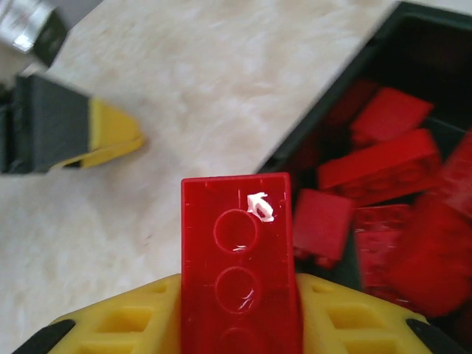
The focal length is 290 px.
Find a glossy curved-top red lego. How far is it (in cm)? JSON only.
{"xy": [240, 299], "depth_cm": 8.1}
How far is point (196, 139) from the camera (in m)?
0.278
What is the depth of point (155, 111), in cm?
31.1
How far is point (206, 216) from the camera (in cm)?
8.6
